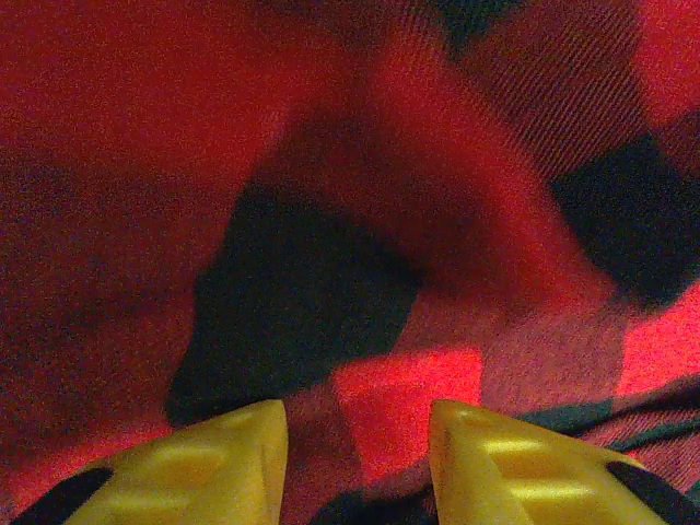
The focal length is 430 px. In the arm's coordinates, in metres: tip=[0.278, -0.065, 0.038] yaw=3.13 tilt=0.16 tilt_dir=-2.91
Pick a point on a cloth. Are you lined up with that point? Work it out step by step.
Cloth: at (365, 210)
Spot straight below the gripper: (352, 398)
Offset right in the picture ≈ 0.003 m
Offset up in the picture ≈ 0.045 m
Picture right, in the arm's axes = (cos(yaw), sin(yaw)) = (cos(3.13), sin(3.13)) = (-1.000, 0.012)
Picture up, in the arm's axes = (-sin(yaw), cos(yaw)) = (-0.012, -1.000)
Move = offset right × picture right + offset up × picture up = 0.003 × (-1.000, 0.012) + 0.045 × (-0.012, -1.000) = (-0.004, -0.045) m
Goal = tip + move = (0.278, -0.065) + (-0.004, -0.045) = (0.274, -0.110) m
Distance to move = √((-0.004)² + (-0.045)²) = 0.045 m
Lined up (within 0.02 m)? 0.045 ≥ 0.02, so no
